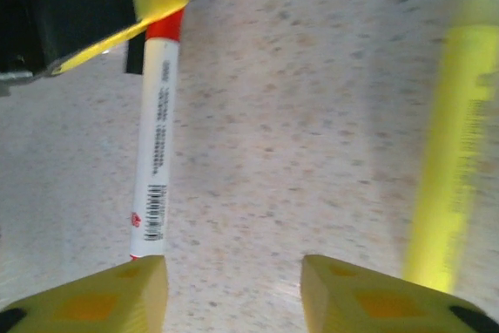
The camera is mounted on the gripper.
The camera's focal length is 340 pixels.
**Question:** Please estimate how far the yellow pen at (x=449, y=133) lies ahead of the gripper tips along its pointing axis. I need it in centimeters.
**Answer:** roughly 2.9cm

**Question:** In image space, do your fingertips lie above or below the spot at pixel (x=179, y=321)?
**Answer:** above

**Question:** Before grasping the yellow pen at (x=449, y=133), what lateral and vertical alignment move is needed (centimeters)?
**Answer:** 6.8cm right, then 2.9cm up

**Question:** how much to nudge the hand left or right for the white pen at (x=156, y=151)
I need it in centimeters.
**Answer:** 3.4cm left

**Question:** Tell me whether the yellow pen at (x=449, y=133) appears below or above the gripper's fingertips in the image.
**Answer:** above

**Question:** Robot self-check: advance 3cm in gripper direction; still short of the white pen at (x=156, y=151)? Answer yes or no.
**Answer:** yes

